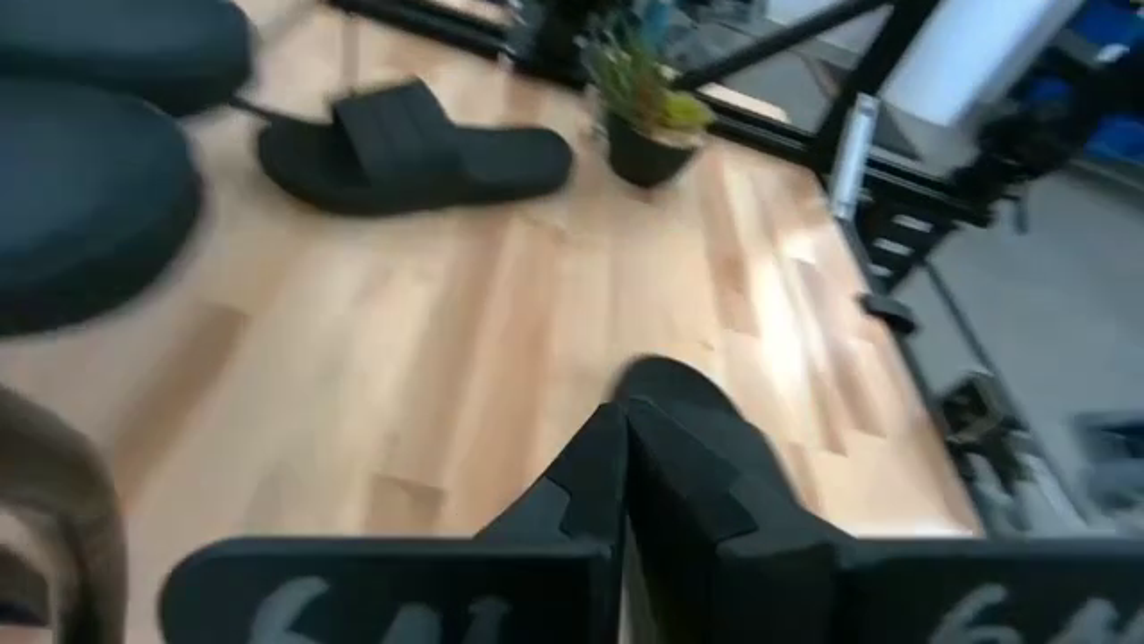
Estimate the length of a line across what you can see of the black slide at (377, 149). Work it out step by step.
True size ≈ 25.3 cm
Endpoints: (262, 162), (550, 132)
Size in pixels = √((550 - 262)² + (162 - 132)²) = 290 px
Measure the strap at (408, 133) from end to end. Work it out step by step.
True size ≈ 7.4 cm
Endpoints: (353, 147), (450, 123)
Size in pixels = √((450 - 353)² + (147 - 123)²) = 100 px
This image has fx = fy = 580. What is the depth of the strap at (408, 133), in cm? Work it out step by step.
Depth = focal length · true size / size in pixels = 580 · 7.4 / 100 = 42.9 cm
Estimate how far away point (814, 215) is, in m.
0.685
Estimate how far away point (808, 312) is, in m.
0.538
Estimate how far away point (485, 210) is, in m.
0.491
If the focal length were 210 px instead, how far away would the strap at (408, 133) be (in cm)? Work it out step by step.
Depth = focal length · true size / size in pixels = 210 · 7.4 / 100 = 15.5 cm
